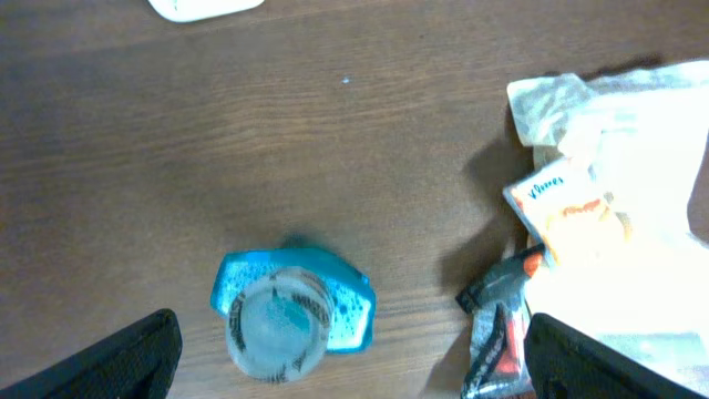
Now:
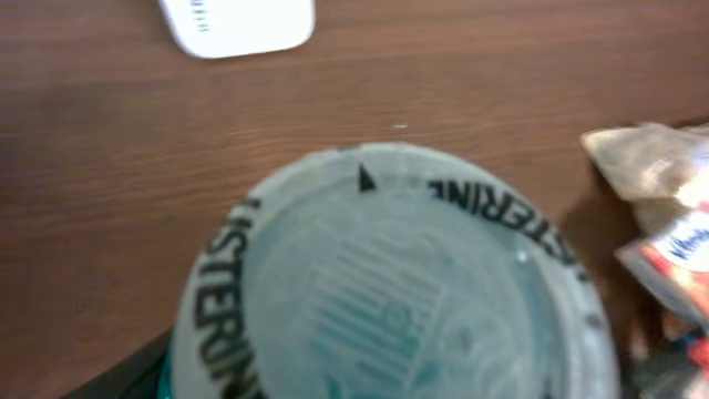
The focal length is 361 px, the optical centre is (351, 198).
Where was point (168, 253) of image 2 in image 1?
[172, 189]
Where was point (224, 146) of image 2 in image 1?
[204, 104]
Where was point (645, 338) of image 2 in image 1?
[514, 247]
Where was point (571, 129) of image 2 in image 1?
[499, 79]
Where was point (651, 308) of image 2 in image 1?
[525, 229]
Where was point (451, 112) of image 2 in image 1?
[391, 65]
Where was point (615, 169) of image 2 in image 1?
[522, 118]
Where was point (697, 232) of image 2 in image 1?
[552, 178]
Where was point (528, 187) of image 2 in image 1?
[449, 133]
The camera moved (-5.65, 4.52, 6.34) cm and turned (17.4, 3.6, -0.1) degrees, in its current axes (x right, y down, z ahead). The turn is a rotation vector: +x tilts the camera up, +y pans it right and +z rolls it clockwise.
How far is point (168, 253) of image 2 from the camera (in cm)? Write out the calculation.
In image 1: (172, 189)
Lens distortion: small
Without the rotation = (172, 189) rotated by (-17.4, -3.6, 0.1) degrees = (135, 303)
Parallax in y = 303 - 253 = 50 px
Pixels from centre = 303 - 198 = 105 px
Depth = (focal length · move down - pixels from centre · move ahead) / parallax = (361 · 4.52 - 105 · 6.34) / 50 = (1631.72 - 665.7) / 50 = 966.02 / 50 = 19.3 cm
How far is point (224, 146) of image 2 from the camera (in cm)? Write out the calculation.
In image 1: (204, 104)
Lens distortion: small
Without the rotation = (204, 104) rotated by (-17.4, -3.6, 0.1) degrees = (182, 214)
Parallax in y = 214 - 146 = 68 px
Pixels from centre = 214 - 198 = 16 px
Depth = (focal length · move down - pixels from centre · move ahead) / parallax = (361 · 4.52 - 16 · 6.34) / 68 = (1631.72 - 101.44) / 68 = 1530.28 / 68 = 22.5 cm
